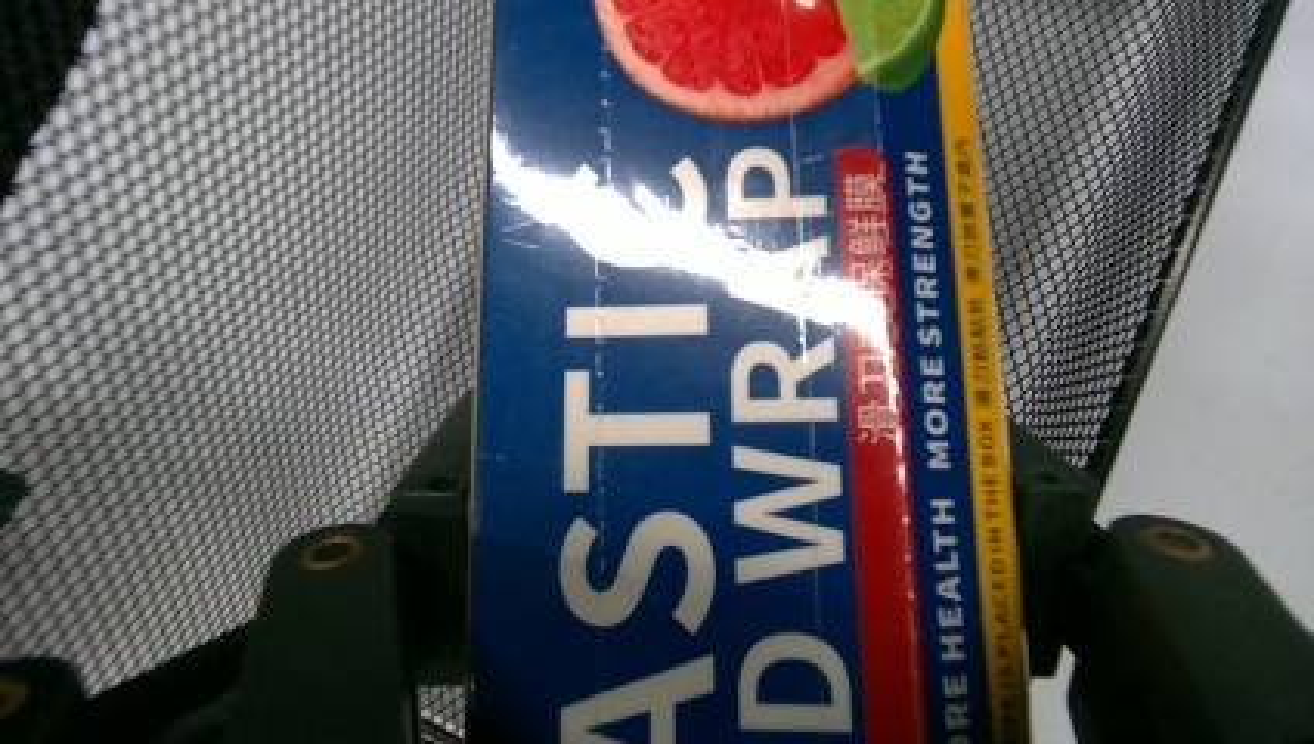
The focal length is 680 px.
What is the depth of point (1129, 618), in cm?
6.2
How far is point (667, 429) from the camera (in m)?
0.067
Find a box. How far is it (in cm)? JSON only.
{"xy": [745, 556], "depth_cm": 6.5}
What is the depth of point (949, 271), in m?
0.068
